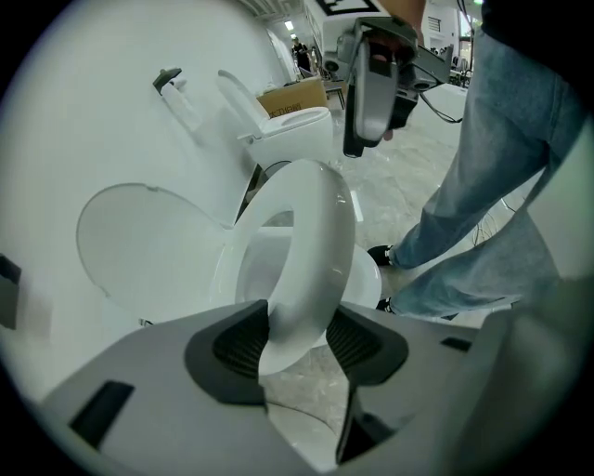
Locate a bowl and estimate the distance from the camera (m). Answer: (367,280), 0.31 metres
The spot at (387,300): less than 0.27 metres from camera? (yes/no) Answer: no
